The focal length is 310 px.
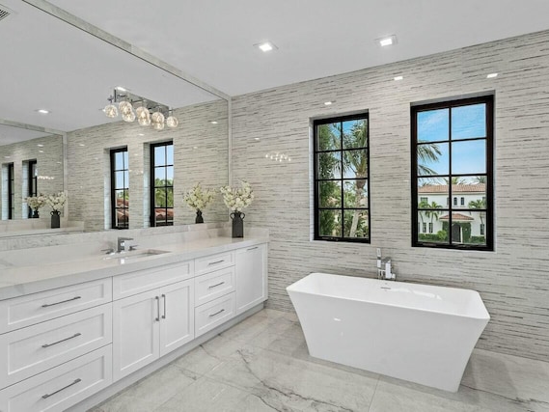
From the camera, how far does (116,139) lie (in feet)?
9.24

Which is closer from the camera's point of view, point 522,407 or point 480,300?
point 522,407

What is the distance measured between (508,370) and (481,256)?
0.90 meters

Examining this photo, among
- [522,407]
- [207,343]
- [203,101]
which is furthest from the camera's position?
[203,101]

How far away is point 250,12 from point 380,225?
7.33 feet

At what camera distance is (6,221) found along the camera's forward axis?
7.12 feet

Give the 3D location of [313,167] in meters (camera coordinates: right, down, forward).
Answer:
(0.45, -0.45, 3.67)

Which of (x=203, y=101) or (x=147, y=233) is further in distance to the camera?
(x=203, y=101)

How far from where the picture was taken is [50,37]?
231 centimetres

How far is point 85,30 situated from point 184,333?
8.29 feet

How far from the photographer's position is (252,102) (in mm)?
3919

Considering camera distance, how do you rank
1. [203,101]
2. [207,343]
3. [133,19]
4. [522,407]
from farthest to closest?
[203,101], [207,343], [133,19], [522,407]

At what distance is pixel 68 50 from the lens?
2430mm

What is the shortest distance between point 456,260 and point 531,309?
647mm

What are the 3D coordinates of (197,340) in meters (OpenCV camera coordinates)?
(-0.70, 1.22, 2.86)

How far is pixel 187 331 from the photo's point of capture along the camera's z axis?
2682 millimetres

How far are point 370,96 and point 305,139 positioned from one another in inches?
32.2

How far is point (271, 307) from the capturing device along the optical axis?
3834mm

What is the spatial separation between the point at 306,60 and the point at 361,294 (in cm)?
234

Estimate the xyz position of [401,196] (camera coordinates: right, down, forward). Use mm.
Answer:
(1260, -96, 3088)

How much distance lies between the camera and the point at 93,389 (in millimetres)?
1966

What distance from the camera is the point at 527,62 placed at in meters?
2.60

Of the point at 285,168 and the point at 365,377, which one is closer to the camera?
the point at 365,377
